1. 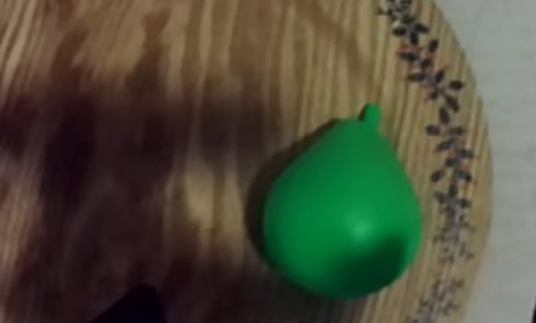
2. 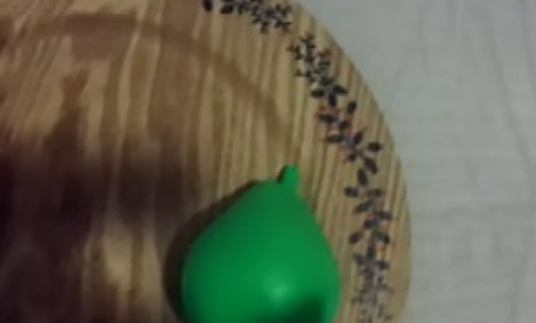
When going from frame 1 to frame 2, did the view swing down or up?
up

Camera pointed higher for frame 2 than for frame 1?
yes

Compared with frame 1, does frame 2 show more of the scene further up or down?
up

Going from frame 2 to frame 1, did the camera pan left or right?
left

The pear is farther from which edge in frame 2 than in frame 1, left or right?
right

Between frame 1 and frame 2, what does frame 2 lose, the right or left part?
left

